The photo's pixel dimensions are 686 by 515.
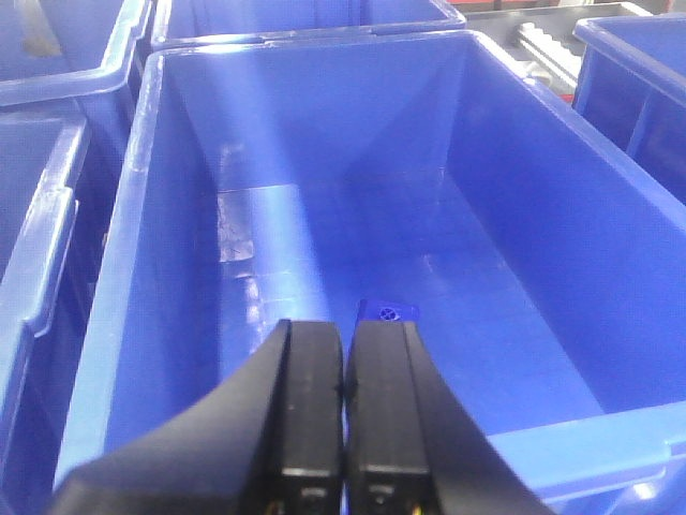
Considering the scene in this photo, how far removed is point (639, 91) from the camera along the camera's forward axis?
53.2 cm

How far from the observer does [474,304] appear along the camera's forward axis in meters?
0.493

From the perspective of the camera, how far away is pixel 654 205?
34.0 cm

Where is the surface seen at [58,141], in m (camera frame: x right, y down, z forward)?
(-0.212, -0.072, 0.415)

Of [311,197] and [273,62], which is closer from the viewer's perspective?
[273,62]

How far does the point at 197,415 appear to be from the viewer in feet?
0.262

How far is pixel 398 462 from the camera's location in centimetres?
7.2

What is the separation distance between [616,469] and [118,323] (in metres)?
0.229

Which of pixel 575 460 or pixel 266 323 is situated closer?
pixel 575 460

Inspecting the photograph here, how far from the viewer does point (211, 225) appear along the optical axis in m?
0.587

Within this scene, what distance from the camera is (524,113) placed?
0.479m

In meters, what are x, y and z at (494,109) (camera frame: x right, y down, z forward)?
(0.163, -0.124, 0.532)

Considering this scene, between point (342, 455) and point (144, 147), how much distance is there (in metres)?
0.360

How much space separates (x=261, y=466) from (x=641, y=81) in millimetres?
584

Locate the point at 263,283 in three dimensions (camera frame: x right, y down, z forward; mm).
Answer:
(-66, 48, 516)

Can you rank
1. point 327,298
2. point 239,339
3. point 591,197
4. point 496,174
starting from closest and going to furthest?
point 591,197 → point 239,339 → point 327,298 → point 496,174

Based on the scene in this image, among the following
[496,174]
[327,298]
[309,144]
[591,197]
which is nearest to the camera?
[591,197]

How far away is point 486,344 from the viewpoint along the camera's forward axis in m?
0.457

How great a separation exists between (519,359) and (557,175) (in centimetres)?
15.6

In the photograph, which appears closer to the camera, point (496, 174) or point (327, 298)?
point (327, 298)

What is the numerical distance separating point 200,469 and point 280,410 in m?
0.027

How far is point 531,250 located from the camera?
0.488m

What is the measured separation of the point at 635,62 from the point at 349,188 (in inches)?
12.56
